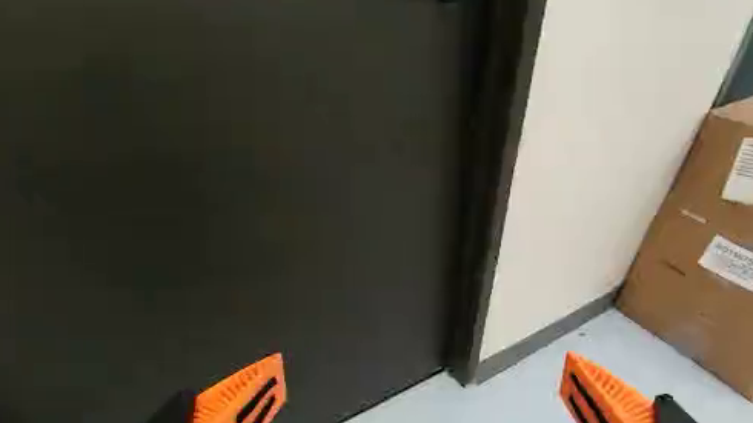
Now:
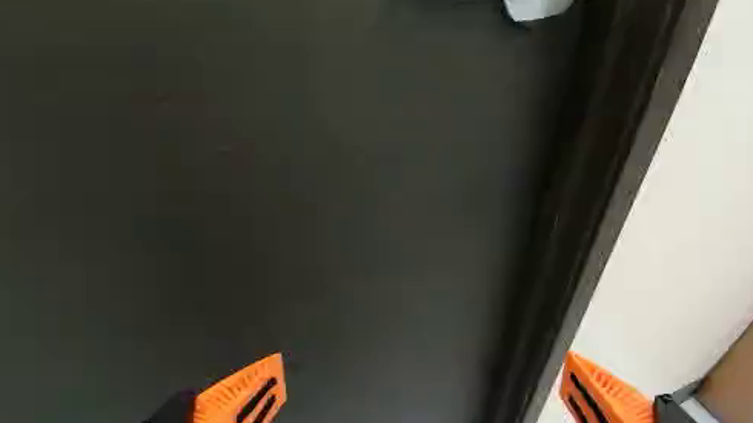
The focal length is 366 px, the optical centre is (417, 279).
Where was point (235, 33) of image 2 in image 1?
[280, 2]
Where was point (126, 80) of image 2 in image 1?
[218, 30]
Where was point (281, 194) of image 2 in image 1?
[303, 110]
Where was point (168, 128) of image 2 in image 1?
[239, 61]
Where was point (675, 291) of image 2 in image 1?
[574, 195]
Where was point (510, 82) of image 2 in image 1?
[440, 37]
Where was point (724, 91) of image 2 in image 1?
[572, 39]
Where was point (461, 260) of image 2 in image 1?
[421, 169]
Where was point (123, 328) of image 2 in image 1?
[199, 208]
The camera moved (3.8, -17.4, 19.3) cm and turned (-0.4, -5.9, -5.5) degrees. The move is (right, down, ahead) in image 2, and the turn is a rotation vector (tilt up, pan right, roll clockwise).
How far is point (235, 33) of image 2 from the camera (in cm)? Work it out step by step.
Match in image 1: (280, 2)
Lens distortion: small
Without the rotation = (280, 2) rotated by (0.4, 5.9, 5.5) degrees = (347, -4)
Parallax in x = 347 - 235 = 112 px
Pixels from centre = 347 - 417 = -70 px
Depth = (focal length * move right - pixels from centre * move ahead) / parallax = (366 * 3.8 - (-70) * 19.3) / 112 = (1390.8 - (-1351)) / 112 = 2741.8 / 112 = 24.5 cm
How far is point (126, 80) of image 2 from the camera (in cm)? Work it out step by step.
Match in image 1: (218, 30)
Lens distortion: small
Without the rotation = (218, 30) rotated by (0.4, 5.9, 5.5) degrees = (287, 22)
Parallax in x = 287 - 126 = 161 px
Pixels from centre = 287 - 417 = -130 px
Depth = (focal length * move right - pixels from centre * move ahead) / parallax = (366 * 3.8 - (-130) * 19.3) / 161 = (1390.8 - (-2509)) / 161 = 3899.8 / 161 = 24.2 cm
